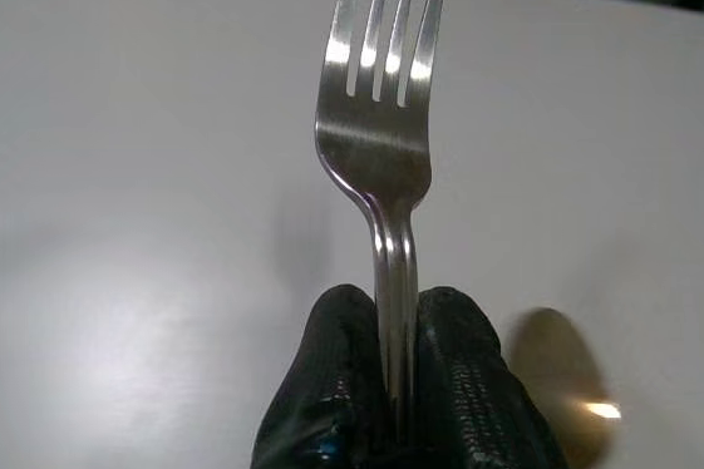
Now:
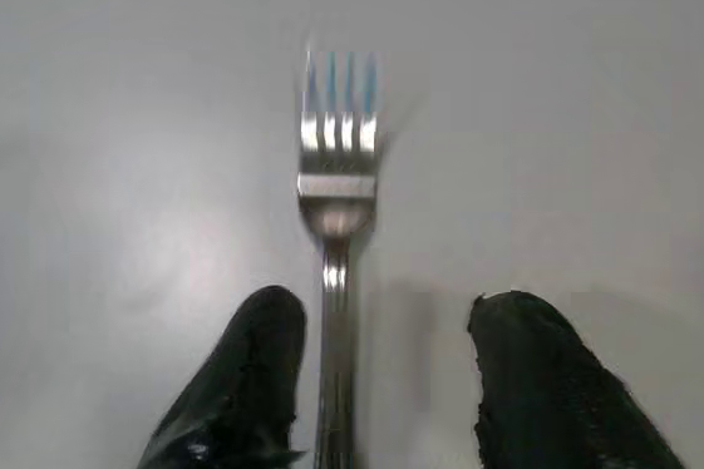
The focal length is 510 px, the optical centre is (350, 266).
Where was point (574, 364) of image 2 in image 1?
on the gripper
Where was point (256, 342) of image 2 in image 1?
on the gripper
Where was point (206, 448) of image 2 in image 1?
on the gripper
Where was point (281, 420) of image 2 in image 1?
on the gripper
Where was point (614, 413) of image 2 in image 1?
on the gripper
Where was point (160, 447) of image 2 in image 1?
on the gripper
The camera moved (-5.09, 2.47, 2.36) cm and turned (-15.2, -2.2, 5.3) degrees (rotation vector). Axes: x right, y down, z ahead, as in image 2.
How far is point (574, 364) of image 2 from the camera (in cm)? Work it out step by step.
Same point in image 1: it moves with the camera, so can't triangulate
Depth: about 7.1 cm
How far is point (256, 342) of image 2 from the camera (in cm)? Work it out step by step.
Same point in image 1: it moves with the camera, so can't triangulate
Depth: about 7.9 cm
